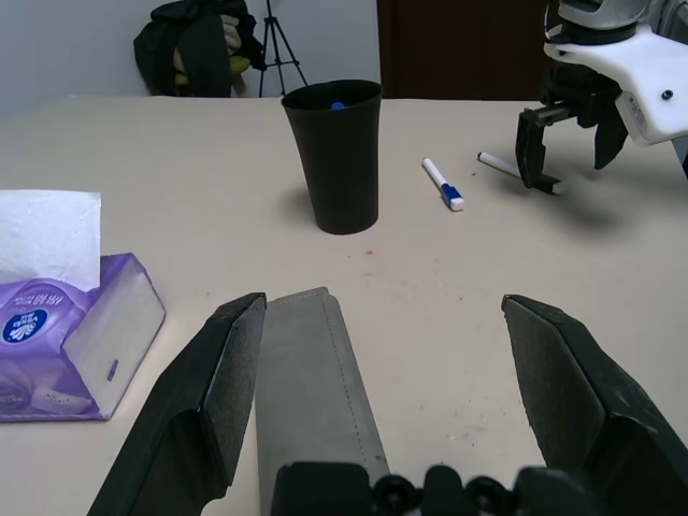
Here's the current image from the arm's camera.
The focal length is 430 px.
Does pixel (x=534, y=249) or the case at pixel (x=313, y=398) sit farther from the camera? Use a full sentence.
Of the pair pixel (x=534, y=249) and the case at pixel (x=313, y=398), the one farther out is pixel (x=534, y=249).
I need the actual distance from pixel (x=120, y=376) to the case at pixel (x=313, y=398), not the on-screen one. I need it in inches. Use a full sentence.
A string stretched from pixel (x=120, y=376) to the case at pixel (x=313, y=398) would measure 5.2 inches.
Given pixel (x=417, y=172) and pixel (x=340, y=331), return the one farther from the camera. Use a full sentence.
Out of pixel (x=417, y=172) and pixel (x=340, y=331), the one further from the camera is pixel (x=417, y=172).
